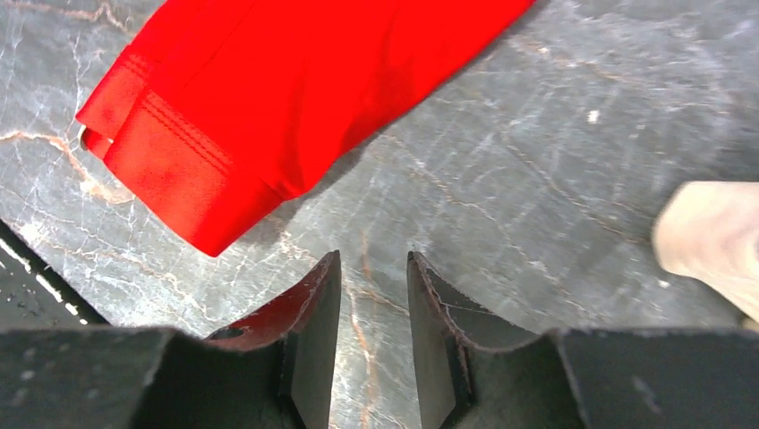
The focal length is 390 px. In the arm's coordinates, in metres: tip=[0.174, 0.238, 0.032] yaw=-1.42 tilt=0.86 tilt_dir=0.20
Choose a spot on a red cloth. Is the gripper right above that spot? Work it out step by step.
Red cloth: at (291, 75)
Spot straight below the gripper: (377, 251)
Offset right in the picture ≈ -0.032 m
Offset up in the picture ≈ 0.072 m
Picture right, in the arm's axes = (cos(yaw), sin(yaw)) = (cos(-1.42), sin(-1.42)) = (0.150, -0.989)
Picture up, in the arm's axes = (-sin(yaw), cos(yaw)) = (0.989, 0.150)
Move = offset right × picture right + offset up × picture up = -0.032 × (0.150, -0.989) + 0.072 × (0.989, 0.150) = (0.066, 0.042) m
New position = tip + move = (0.174, 0.238) + (0.066, 0.042) = (0.240, 0.280) m
Distance to move = √(0.066² + 0.042²) = 0.078 m
Lined up (within 0.02 m)? 0.078 ≥ 0.02, so no
